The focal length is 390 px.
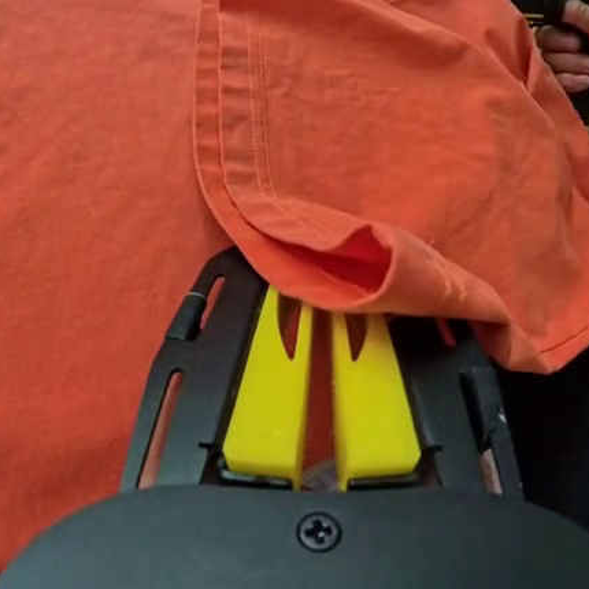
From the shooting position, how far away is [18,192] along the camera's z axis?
0.131m

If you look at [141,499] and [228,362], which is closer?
[141,499]

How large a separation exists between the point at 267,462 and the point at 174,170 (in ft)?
0.436

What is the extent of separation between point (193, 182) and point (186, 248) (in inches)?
1.21

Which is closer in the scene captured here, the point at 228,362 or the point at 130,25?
the point at 228,362

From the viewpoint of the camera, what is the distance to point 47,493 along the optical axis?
0.109 metres

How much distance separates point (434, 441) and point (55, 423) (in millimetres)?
121

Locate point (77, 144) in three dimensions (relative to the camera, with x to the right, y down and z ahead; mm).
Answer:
(-95, -61, 144)

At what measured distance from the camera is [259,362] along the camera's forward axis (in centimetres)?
8.5

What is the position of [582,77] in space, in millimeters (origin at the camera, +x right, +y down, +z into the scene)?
(225, -160, 214)

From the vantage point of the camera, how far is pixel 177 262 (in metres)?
0.150

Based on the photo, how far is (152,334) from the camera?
0.460 feet

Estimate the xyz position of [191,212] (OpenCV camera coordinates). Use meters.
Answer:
(-0.044, -0.033, 0.157)

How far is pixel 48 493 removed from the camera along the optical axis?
0.358 ft

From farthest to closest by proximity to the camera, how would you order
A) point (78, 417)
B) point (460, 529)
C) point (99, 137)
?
point (99, 137) > point (78, 417) > point (460, 529)

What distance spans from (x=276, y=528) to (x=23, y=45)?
220mm

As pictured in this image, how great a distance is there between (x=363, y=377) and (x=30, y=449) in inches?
4.52

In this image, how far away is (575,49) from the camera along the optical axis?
0.206 metres

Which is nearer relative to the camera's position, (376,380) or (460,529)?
(460,529)

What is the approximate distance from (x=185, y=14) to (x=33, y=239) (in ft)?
0.492

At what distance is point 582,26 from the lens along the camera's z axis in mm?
190

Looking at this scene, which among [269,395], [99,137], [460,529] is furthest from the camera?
[99,137]

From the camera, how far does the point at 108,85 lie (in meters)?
0.153
